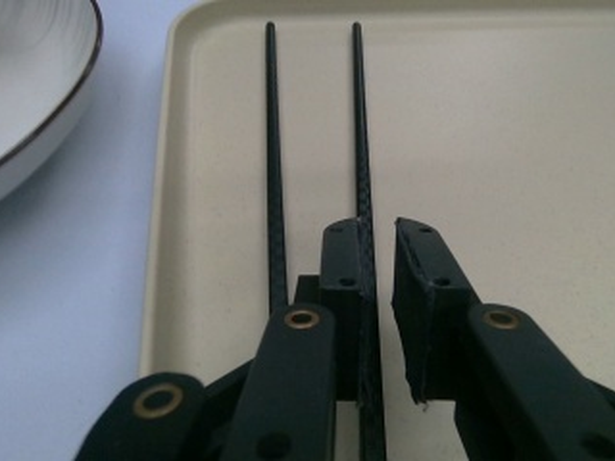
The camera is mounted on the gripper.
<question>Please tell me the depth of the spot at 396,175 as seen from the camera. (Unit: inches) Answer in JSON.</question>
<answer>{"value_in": 5.9}</answer>
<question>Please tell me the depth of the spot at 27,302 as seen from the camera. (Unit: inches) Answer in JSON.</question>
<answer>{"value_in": 4.7}</answer>
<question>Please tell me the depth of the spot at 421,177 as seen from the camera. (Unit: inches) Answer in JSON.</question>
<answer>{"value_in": 5.9}</answer>
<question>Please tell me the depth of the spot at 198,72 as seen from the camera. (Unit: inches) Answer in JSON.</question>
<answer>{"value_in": 7.2}</answer>
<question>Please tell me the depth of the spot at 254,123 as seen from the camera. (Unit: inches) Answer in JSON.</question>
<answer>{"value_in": 6.5}</answer>
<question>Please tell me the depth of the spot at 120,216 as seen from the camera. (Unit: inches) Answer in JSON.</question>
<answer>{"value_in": 5.5}</answer>
